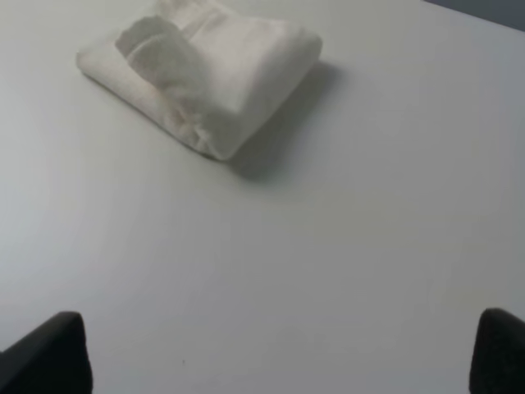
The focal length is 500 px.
- fingertip advance needed to reach the towel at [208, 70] (millimeters): 383
- horizontal and vertical fingertip correction for the towel (millimeters; use signs: + is right and up): (-43, +4)
